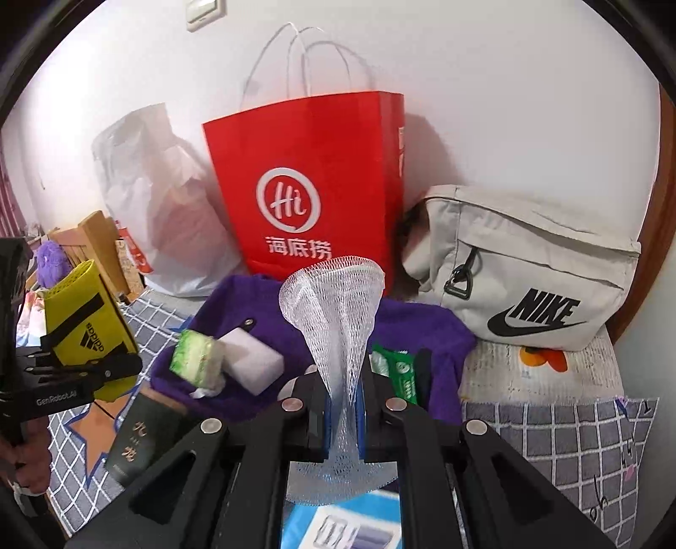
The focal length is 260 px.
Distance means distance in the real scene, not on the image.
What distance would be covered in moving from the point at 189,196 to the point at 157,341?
0.779 ft

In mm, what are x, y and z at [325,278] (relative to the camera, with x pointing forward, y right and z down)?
(114, -8, -4)

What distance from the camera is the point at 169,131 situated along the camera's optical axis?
0.255 metres

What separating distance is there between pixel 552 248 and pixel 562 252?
0.050ft

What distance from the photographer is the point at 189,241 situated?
0.339 m

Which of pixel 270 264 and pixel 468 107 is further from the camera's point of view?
pixel 270 264

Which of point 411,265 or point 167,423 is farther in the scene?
point 411,265

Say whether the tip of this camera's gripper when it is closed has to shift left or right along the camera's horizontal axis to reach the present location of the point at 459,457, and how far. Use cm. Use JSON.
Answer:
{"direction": "right", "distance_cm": 3.3}

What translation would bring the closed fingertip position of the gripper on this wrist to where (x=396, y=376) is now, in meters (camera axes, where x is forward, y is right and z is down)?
(0.133, 0.055, 0.059)

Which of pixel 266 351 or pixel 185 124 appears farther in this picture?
pixel 185 124

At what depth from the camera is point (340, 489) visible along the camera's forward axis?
0.085 meters

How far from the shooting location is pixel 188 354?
9.80 inches

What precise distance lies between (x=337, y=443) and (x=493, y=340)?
10.83 inches

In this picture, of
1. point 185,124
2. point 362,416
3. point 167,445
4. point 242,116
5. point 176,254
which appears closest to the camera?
point 362,416

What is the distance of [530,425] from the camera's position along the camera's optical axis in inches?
8.08

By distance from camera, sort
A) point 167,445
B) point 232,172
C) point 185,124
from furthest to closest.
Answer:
point 185,124
point 232,172
point 167,445

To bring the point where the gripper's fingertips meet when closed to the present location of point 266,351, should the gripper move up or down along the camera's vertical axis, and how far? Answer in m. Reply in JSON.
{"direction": "down", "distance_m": 0.036}

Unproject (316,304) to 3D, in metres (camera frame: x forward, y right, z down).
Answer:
(0.114, -0.012, 0.007)

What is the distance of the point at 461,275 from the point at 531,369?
6.39 inches

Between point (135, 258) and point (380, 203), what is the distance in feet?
1.278

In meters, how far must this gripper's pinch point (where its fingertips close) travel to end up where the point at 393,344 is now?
0.190

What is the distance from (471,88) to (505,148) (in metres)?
0.094

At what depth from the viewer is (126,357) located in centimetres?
15.0

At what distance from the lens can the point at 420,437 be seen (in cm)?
6.1

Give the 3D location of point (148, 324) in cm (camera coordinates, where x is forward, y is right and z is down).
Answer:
(36.2, -34.5, 6.6)

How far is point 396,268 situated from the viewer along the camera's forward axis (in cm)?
36.1

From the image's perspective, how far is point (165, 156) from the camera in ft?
0.856
